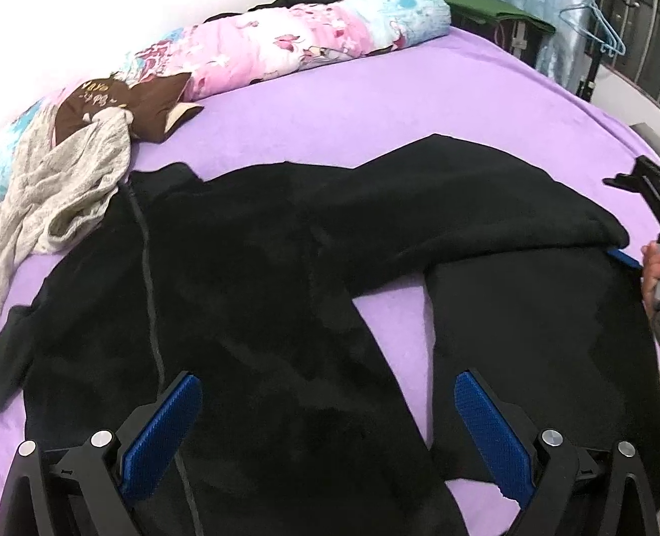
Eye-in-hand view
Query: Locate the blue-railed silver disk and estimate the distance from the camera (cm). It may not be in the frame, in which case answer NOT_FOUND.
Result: NOT_FOUND
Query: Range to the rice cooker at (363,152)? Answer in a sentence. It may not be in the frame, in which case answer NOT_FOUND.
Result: NOT_FOUND
